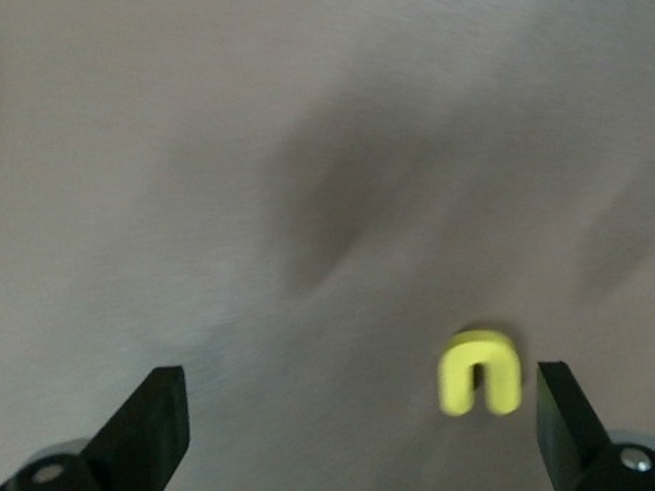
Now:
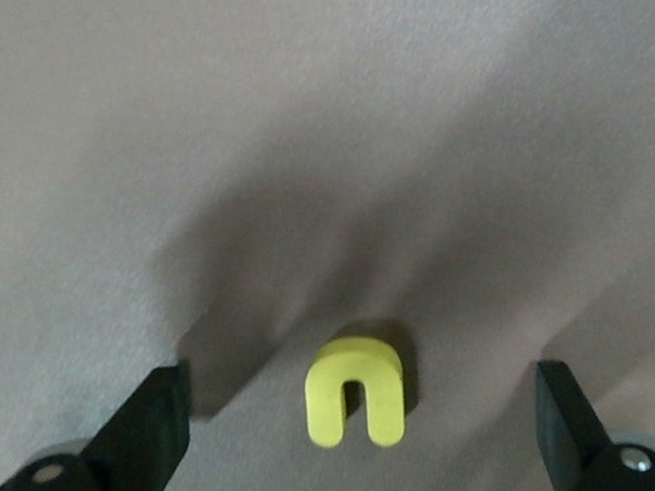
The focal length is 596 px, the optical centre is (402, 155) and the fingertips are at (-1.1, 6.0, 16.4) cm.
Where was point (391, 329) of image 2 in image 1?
[506, 325]
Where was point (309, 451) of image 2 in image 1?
[439, 420]
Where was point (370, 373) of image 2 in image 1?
[491, 358]
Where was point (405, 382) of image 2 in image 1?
[519, 365]
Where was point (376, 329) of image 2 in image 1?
[495, 325]
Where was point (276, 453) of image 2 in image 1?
[415, 421]
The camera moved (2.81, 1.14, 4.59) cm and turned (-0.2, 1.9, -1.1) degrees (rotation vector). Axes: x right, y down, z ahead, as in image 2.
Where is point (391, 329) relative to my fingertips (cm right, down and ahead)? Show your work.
Same point in image 1: (506, 325)
Lens distortion: small
With the camera's turn undone = (506, 325) rotated by (0.2, -1.9, 1.1) degrees = (482, 324)
Disparity in x = 482 - 391 = 91 px
Pixels from centre = 482 - 402 = 80 px
Depth = (focal length * move right - pixels from centre * move ahead) / disparity = (596 * 2.81 - 80 * 4.59) / 91 = (1674.76 - 367.2) / 91 = 1307.56 / 91 = 14.4 cm
Right of the camera = (x - centre x) * depth / focal length = (391 - 402) * 14.4 / 596 = -0.3 cm
Down from the camera = (y - centre y) * depth / focal length = (329 - 155) * 14.4 / 596 = 4.2 cm
Offset = (right, down, depth) - fingertips = (-0.3, 4.2, 14.4) - (-1.1, 6.0, 16.4) = (0.8, -1.8, -2.0) cm
Between the fingers? no
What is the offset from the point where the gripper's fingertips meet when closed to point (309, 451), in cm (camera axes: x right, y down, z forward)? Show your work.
Same point in image 1: (439, 420)
Lens distortion: small
With the camera's turn undone = (439, 420) rotated by (0.2, -1.9, 1.1) degrees = (414, 418)
Disparity in x = 414 - 309 = 105 px
Pixels from centre = 414 - 402 = 12 px
Depth = (focal length * move right - pixels from centre * move ahead) / disparity = (596 * 2.81 - 12 * 4.59) / 105 = (1674.76 - 55.08) / 105 = 1619.68 / 105 = 15.4 cm
Right of the camera = (x - centre x) * depth / focal length = (309 - 402) * 15.4 / 596 = -2.4 cm
Down from the camera = (y - centre y) * depth / focal length = (451 - 155) * 15.4 / 596 = 7.6 cm
Offset = (right, down, depth) - fingertips = (-2.4, 7.6, 15.4) - (-1.1, 6.0, 16.4) = (-1.3, 1.6, -1.0) cm
Between the fingers? maybe
